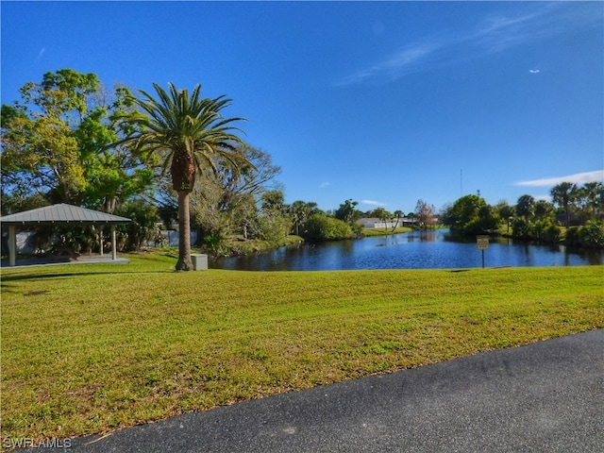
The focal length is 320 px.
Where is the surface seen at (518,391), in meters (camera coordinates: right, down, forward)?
(2.14, 1.62, 3.19)

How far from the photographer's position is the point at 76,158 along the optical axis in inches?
741

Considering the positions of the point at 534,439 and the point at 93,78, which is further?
the point at 93,78

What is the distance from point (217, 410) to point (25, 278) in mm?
12205

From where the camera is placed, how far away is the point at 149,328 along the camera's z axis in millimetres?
5891

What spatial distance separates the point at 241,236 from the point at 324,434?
31.2 metres

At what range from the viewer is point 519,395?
3.11 m

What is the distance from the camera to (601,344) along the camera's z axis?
433 cm

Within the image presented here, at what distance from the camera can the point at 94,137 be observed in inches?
760

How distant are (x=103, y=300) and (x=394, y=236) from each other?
2903 inches

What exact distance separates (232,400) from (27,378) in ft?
8.70

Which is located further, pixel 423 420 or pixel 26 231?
pixel 26 231

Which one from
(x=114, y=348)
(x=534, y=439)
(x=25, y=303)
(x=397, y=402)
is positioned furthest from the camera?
(x=25, y=303)

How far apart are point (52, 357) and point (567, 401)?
612 centimetres

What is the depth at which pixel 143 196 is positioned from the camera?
28719mm

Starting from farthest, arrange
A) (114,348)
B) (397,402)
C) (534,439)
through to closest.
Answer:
(114,348), (397,402), (534,439)

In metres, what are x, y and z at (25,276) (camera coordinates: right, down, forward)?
(-10.11, 1.85, 11.85)

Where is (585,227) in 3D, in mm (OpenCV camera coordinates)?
(31935, 159, 36438)

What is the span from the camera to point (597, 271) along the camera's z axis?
10.7 metres

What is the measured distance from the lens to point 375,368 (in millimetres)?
3738

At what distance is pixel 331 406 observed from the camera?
3.02m

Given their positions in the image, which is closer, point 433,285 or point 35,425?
point 35,425

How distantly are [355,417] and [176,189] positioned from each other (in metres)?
12.7
